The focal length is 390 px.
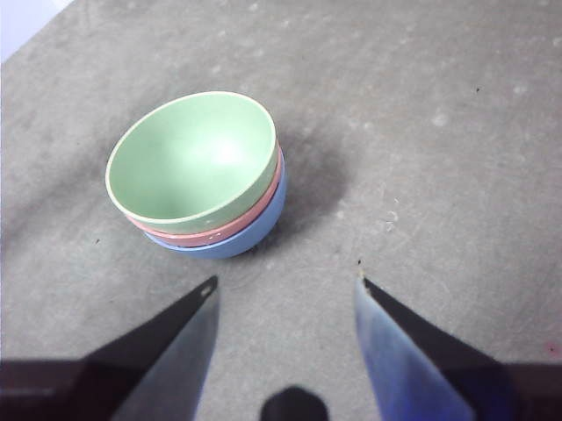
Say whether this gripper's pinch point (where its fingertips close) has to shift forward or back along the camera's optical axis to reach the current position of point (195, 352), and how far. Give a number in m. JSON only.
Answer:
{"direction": "back", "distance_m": 0.032}

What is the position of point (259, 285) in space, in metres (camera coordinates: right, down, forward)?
(-0.028, 0.074, 0.381)

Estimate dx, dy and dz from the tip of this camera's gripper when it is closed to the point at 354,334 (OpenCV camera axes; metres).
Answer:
(0.056, 0.081, 0.204)

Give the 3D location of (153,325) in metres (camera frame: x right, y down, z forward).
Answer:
(-0.032, 0.028, 0.094)

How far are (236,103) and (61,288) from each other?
282mm

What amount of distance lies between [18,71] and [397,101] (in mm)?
664

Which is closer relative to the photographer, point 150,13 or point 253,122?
point 253,122

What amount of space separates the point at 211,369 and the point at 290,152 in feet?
0.802

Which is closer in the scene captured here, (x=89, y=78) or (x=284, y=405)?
(x=284, y=405)

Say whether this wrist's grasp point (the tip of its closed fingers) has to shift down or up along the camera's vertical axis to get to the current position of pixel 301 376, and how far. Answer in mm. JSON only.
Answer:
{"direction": "down", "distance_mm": 114}

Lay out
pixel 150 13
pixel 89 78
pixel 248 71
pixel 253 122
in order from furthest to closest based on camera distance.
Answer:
pixel 150 13
pixel 89 78
pixel 248 71
pixel 253 122

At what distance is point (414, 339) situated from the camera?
0.292 feet

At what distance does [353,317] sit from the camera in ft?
1.131

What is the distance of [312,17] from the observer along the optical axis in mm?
575

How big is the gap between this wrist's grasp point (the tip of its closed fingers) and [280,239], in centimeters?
26.7

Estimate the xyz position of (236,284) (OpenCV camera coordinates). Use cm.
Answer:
(-5.0, 7.4, 38.8)

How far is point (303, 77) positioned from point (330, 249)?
0.250m

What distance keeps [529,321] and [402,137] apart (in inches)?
8.40

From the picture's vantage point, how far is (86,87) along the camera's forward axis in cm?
62.2

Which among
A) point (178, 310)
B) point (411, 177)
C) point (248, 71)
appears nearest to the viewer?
point (178, 310)

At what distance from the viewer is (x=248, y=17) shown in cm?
61.4

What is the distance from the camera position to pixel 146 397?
7.6cm

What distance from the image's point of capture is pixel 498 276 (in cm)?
33.2

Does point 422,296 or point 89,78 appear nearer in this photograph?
point 422,296

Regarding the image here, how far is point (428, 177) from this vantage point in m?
0.395

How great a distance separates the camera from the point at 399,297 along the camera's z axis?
0.343 metres

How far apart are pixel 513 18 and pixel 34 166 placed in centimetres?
65.0
